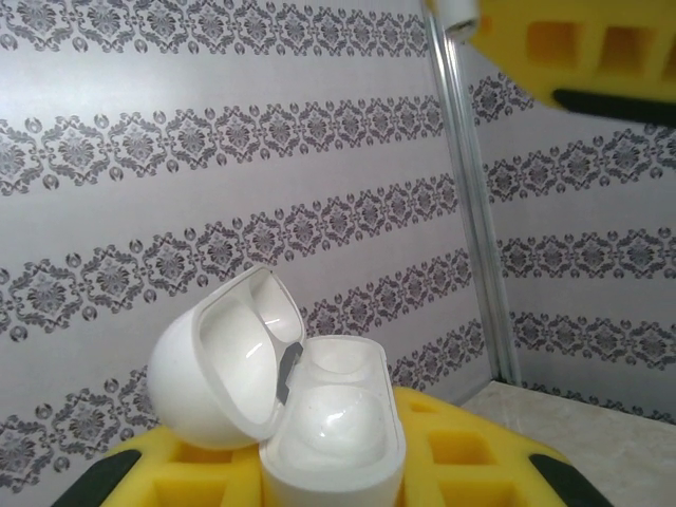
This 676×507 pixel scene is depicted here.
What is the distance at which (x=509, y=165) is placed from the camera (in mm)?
674

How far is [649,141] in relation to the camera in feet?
1.70

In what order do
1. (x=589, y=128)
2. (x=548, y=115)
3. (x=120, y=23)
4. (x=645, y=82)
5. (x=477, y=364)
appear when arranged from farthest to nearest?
(x=477, y=364)
(x=548, y=115)
(x=589, y=128)
(x=120, y=23)
(x=645, y=82)

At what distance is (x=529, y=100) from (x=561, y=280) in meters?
0.28

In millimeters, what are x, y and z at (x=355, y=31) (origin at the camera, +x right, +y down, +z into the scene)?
(37, -340, 622)

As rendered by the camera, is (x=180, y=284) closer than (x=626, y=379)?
Yes

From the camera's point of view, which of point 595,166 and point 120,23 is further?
point 595,166

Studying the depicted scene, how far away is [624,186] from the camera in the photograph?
0.55m

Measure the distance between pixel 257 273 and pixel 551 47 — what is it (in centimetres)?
7.4

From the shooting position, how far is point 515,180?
2.207 ft

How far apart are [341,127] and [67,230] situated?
1.230 ft

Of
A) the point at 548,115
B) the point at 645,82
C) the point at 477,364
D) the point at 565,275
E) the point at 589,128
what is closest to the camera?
the point at 645,82

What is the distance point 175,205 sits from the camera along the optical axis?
1.543 feet

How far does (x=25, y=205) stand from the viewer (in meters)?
0.39

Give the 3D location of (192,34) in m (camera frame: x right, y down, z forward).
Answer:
(-0.163, -0.263, 0.486)

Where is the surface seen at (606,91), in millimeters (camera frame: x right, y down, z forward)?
(52, -31, 78)

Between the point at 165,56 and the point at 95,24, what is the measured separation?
0.07 metres

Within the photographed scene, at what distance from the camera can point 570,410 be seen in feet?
1.94

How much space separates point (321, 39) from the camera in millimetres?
588

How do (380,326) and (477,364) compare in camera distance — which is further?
(477,364)

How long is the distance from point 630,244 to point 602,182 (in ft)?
0.30

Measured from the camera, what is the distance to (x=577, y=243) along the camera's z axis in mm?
621

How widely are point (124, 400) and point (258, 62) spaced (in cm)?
43.2
